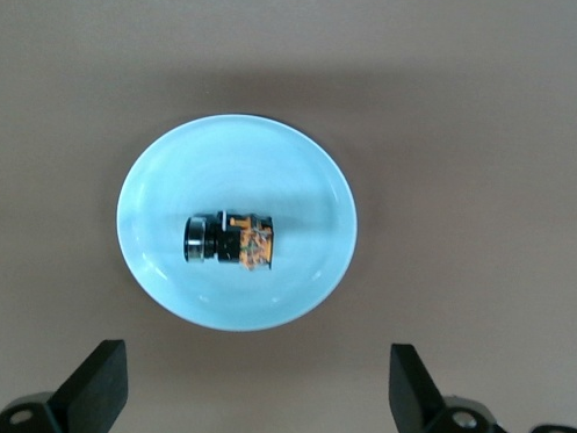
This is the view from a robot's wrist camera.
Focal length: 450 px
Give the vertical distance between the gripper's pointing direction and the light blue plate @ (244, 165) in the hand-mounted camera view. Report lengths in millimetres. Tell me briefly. Roughly 58 mm up.
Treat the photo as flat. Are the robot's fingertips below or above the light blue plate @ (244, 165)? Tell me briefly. In the photo, the robot's fingertips are below the light blue plate @ (244, 165).
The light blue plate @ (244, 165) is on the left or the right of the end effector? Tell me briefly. My answer: left.
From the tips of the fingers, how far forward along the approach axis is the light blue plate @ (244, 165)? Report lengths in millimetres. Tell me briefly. 191 mm.
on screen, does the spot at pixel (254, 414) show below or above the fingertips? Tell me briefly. The spot at pixel (254, 414) appears below the fingertips in the image.
